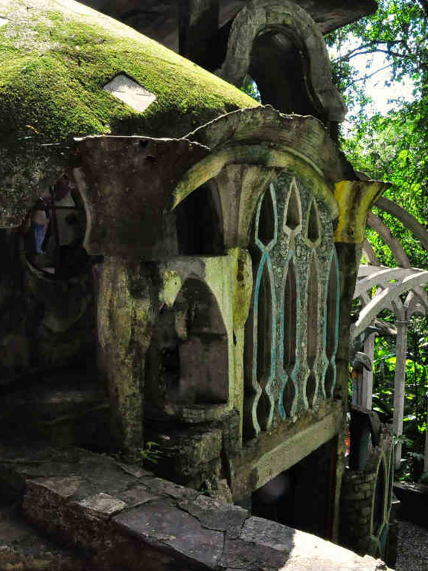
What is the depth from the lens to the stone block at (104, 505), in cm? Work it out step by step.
Opposite edges: (76, 502), (127, 505)
Physical size across the view ≈ 22.9 cm
Size in pixels = √((127 − 76)² + (505 − 502)²) = 51 px
Focal length ≈ 650 px
Depth = focal length × physical size ÷ size in pixels = 650 × 22.9 ÷ 51 = 291.9 cm
